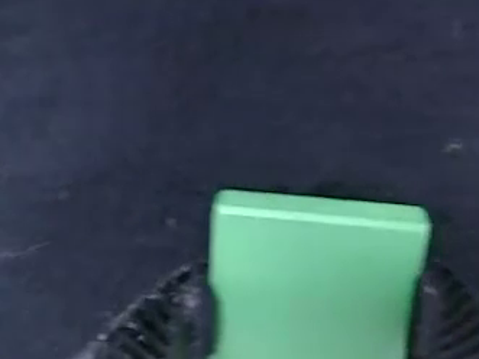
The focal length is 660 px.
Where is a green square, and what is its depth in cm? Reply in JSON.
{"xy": [314, 275], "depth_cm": 11.2}
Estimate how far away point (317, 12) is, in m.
0.11
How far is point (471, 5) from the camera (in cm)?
10.6
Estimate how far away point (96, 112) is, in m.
0.12
